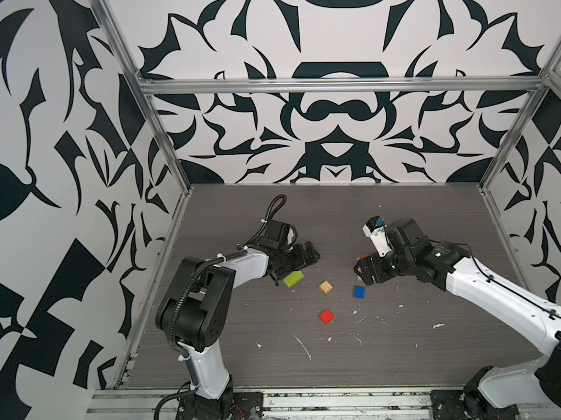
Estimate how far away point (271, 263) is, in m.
0.734
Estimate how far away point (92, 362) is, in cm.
77.5
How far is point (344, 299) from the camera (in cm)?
93.4
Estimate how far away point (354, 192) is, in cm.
126.5
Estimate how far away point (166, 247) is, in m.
1.117
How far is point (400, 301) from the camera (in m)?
0.937
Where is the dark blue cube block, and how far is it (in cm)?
(360, 292), 94.9 cm
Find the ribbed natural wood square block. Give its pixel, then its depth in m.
(325, 286), 0.949 m
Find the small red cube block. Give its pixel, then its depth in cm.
(326, 316), 89.6 cm
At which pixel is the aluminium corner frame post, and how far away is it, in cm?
(175, 159), 116.7 cm
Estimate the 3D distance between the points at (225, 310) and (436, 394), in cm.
56.2
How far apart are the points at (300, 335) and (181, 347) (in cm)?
39.9
